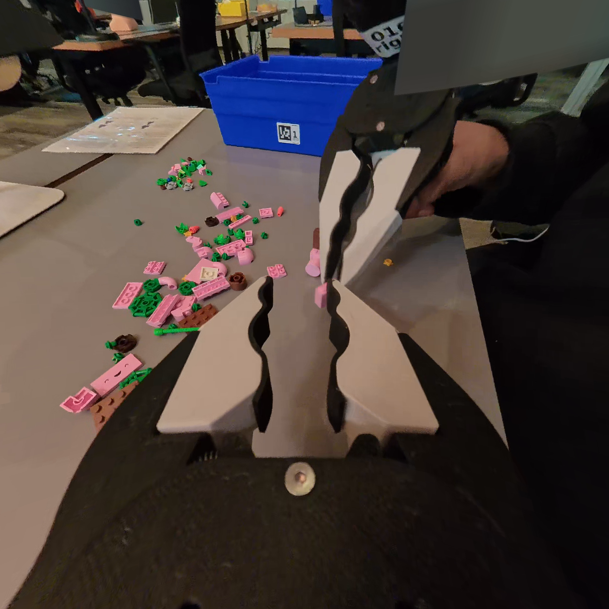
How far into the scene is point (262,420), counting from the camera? 7.3 cm
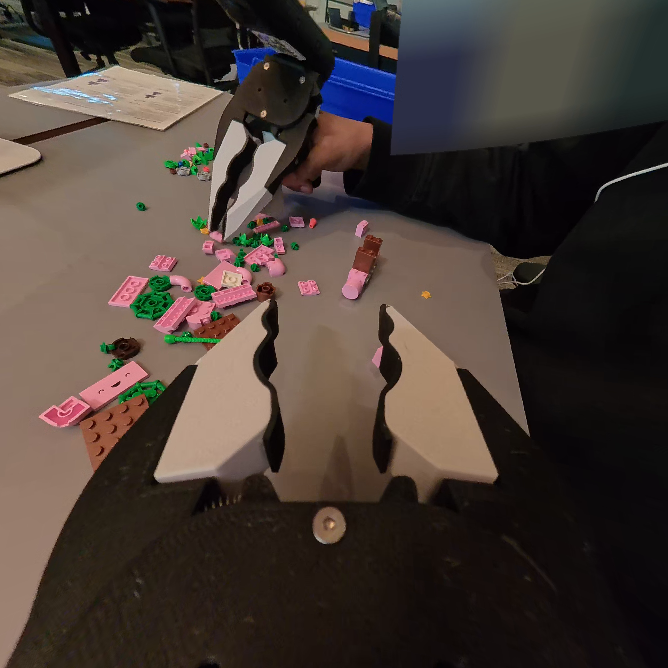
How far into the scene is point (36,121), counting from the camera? 37.6 cm
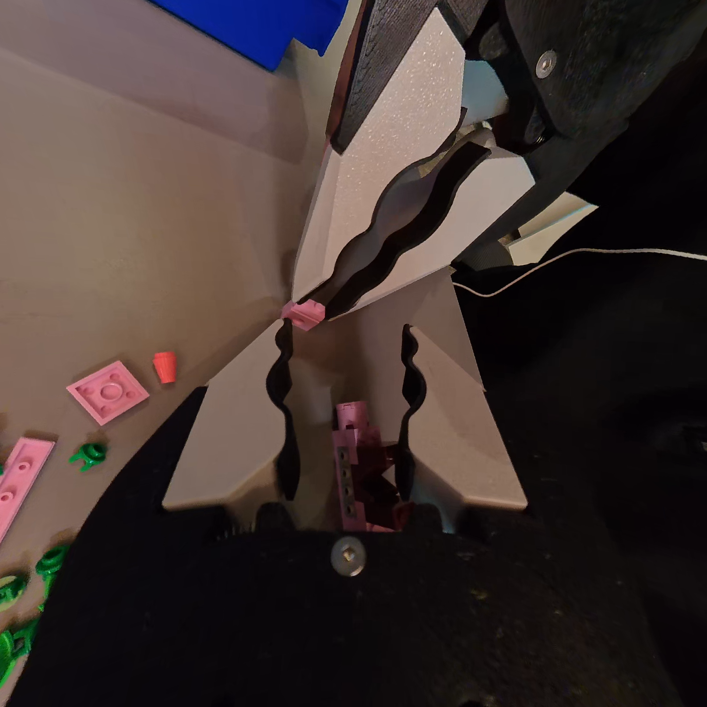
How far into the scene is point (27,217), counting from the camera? 10.3 cm
